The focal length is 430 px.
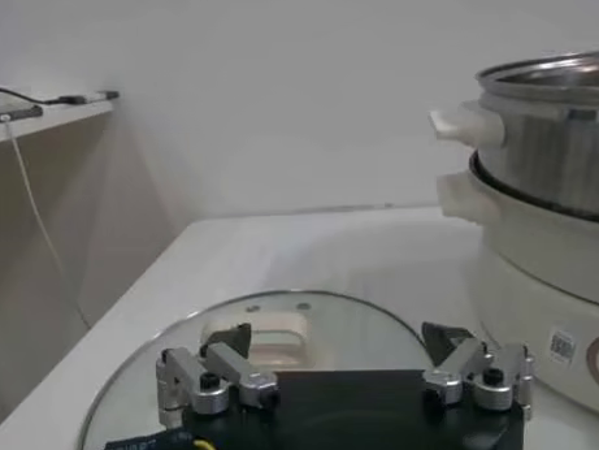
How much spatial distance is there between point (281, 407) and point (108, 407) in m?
0.267

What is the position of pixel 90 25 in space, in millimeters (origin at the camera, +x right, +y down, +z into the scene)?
(-312, -297, 648)

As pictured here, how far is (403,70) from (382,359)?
1.376 ft

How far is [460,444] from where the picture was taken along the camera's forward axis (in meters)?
0.125

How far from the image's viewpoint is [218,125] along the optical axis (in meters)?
0.677

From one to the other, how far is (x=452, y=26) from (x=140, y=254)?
0.628 m

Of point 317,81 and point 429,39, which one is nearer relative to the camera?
point 429,39

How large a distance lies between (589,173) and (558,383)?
0.155 m

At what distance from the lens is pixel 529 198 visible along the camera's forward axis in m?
0.270

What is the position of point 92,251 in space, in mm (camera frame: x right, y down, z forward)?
(-380, 49, 798)

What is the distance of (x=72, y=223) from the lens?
781mm

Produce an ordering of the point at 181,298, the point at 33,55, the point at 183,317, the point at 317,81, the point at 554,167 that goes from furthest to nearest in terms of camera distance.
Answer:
the point at 33,55
the point at 317,81
the point at 181,298
the point at 183,317
the point at 554,167

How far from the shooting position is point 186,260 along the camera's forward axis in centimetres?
59.3

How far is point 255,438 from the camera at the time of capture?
0.439 feet

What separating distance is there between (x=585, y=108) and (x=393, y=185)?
45.3 centimetres

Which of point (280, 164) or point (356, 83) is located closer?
point (356, 83)

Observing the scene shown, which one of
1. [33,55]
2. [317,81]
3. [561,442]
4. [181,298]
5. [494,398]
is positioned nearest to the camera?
[494,398]

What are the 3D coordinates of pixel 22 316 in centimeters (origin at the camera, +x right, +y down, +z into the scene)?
(-56.2, 18.6, 88.0)

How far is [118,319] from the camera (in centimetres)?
48.2

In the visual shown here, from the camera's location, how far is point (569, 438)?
0.273m

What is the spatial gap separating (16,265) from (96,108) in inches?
15.81

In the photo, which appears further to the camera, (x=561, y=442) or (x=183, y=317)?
(x=183, y=317)

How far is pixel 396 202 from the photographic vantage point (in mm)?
682
